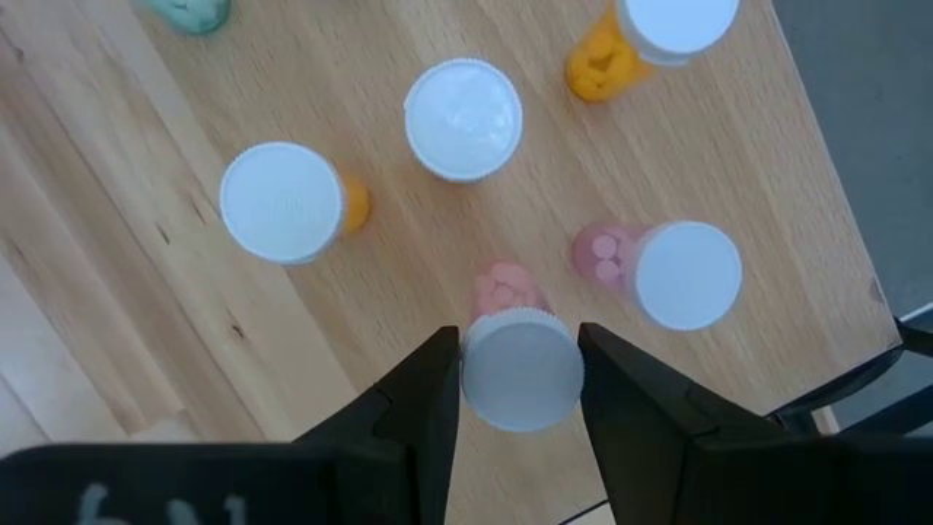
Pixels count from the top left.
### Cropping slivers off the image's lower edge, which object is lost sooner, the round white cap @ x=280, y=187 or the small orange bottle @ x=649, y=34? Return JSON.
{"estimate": "the round white cap"}

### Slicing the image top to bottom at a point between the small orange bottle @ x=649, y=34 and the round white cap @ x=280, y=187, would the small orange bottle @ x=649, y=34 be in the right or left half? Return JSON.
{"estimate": "right"}

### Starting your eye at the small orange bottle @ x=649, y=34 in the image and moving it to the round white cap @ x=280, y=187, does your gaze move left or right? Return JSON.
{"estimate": "left"}

